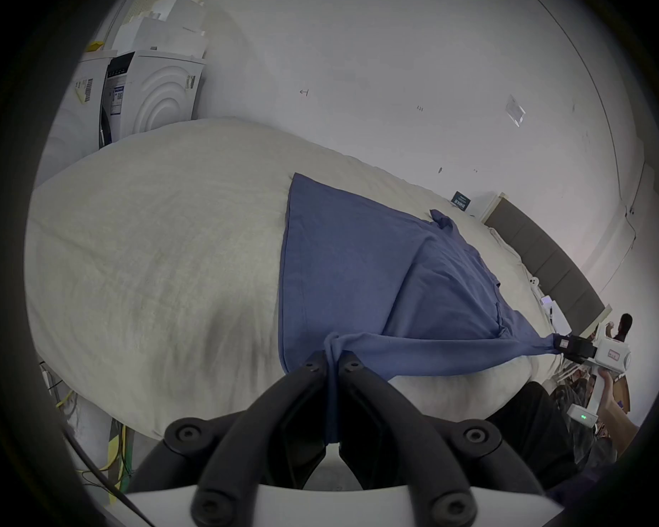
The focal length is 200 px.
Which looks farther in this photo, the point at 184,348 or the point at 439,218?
the point at 439,218

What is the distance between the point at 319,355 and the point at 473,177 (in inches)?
64.27

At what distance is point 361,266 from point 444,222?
46.6 cm

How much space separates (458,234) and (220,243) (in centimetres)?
67.4

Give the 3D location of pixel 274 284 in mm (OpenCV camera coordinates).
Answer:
(-59, 22, 211)

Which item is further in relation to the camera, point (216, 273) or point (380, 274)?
point (380, 274)

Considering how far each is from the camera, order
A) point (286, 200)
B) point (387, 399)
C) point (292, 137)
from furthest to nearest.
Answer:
point (292, 137), point (286, 200), point (387, 399)

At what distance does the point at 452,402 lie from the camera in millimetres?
179

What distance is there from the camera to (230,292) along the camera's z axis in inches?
7.18

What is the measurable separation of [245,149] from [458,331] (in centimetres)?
64.5

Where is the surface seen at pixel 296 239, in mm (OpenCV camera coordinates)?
(-45, -33, 273)

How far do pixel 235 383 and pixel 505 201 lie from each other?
180.1cm

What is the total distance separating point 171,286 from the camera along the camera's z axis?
6.16 inches

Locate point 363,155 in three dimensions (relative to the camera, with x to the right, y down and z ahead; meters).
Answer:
(0.198, -0.646, 1.089)

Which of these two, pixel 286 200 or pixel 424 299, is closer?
pixel 424 299

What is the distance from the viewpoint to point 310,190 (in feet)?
1.31

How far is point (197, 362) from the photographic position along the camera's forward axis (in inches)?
4.99

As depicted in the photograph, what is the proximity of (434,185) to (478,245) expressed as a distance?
68.7cm

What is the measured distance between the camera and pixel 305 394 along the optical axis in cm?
7.0

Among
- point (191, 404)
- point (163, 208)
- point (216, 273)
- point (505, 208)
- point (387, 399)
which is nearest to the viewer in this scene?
point (387, 399)

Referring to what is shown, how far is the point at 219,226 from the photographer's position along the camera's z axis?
0.780ft

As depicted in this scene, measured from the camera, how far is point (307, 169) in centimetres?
50.7

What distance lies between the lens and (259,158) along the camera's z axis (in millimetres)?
454
